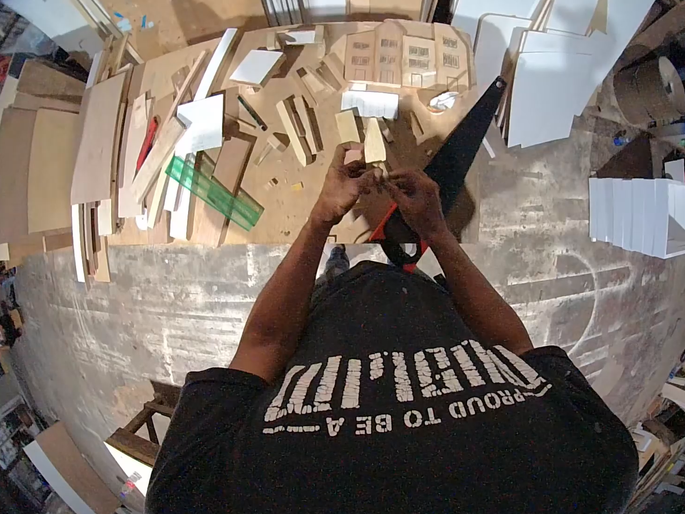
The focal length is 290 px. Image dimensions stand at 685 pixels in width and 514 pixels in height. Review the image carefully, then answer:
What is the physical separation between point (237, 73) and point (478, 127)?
1.831 ft

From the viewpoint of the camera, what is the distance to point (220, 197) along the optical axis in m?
0.589

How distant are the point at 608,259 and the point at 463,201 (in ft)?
6.062

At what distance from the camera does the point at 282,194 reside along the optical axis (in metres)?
0.602

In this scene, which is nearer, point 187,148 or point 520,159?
point 187,148

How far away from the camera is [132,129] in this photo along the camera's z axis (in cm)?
56.9

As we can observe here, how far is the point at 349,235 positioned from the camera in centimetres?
60.5

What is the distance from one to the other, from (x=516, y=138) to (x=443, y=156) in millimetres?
1023

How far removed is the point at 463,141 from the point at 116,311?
99.21 inches

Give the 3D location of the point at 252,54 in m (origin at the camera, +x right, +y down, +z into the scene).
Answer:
(-0.218, -0.456, 0.514)

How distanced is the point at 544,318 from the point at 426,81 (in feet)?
5.387

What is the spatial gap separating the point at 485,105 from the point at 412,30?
253 mm

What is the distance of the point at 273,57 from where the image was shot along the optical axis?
49.2 centimetres

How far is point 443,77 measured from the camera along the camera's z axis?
0.512 meters

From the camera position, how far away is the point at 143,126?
22.02 inches

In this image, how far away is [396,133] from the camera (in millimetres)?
567

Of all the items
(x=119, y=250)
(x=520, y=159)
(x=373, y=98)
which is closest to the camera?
(x=373, y=98)

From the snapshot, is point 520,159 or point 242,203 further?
point 520,159

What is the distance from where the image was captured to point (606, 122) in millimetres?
1137

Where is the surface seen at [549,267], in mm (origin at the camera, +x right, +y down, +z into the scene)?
(1238, 74, 1400)

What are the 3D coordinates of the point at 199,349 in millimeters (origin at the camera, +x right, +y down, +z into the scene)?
(-965, 618, 1680)

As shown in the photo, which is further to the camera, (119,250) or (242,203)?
(119,250)

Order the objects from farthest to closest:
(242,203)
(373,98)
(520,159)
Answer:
(520,159) → (242,203) → (373,98)
